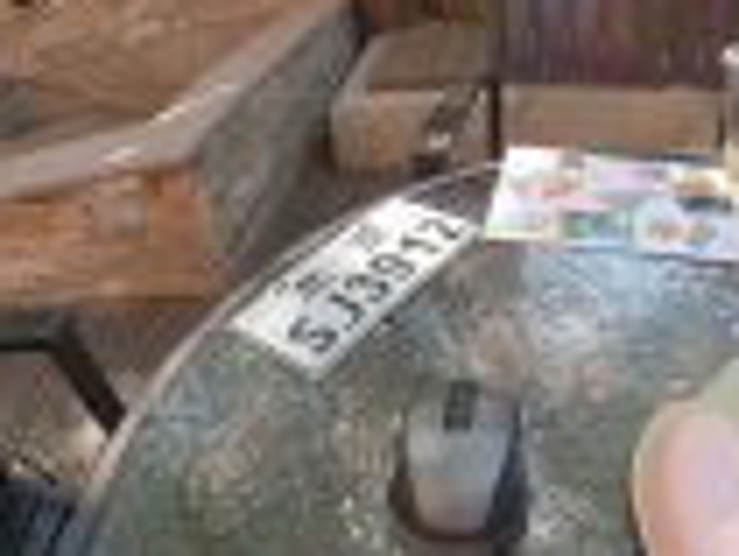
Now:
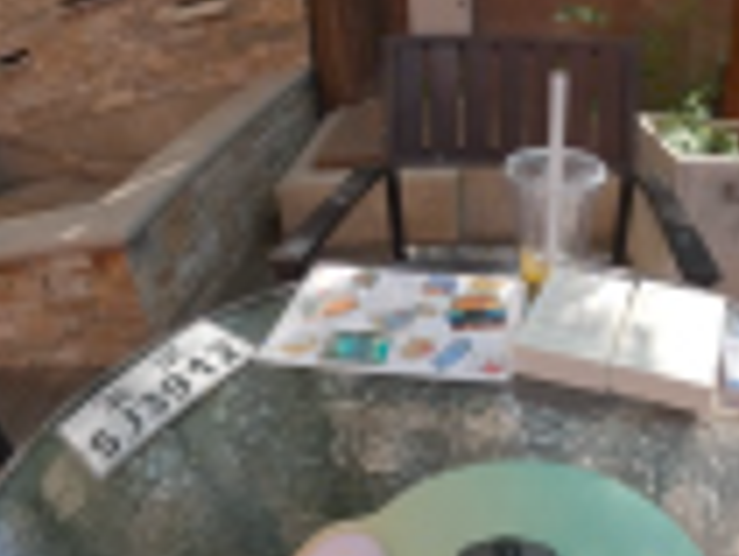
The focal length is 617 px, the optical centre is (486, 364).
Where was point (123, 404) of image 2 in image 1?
[323, 290]
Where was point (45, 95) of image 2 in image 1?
[67, 32]
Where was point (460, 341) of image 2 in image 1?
[703, 224]
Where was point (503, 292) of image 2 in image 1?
[718, 182]
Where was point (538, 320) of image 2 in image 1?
out of view
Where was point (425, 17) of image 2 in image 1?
out of view
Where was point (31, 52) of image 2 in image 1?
out of view
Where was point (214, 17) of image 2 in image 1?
out of view
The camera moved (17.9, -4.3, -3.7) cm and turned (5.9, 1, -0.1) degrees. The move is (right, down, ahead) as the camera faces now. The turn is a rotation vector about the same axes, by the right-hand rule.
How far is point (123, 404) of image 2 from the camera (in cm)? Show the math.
In image 1: (323, 290)
Lens distortion: too large to triangulate
Depth by eye: about 43.8 cm
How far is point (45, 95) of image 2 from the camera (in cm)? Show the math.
In image 1: (67, 32)
Lens distortion: too large to triangulate
Depth by eye: about 275.1 cm
